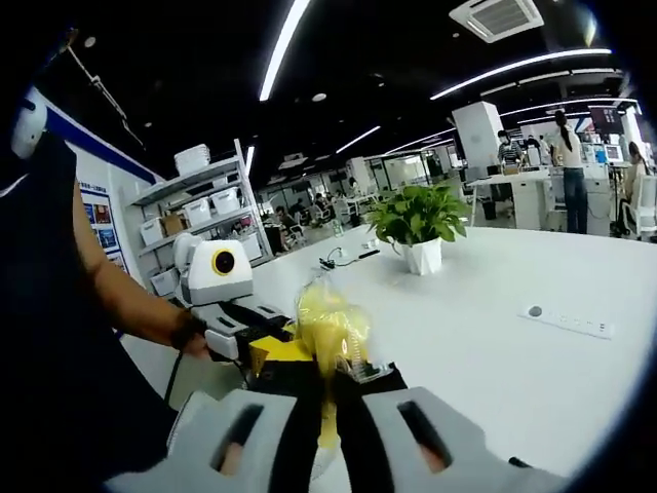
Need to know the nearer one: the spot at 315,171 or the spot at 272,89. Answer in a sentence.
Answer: The spot at 272,89 sits closer.
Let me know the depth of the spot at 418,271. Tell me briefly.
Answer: 74 cm or so.
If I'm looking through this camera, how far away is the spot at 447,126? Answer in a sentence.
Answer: The depth is 440 cm.
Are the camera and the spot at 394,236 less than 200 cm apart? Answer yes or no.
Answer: Yes
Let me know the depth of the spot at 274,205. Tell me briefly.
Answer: 549 cm or so.
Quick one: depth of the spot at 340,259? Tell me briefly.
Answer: 119 cm from the camera.
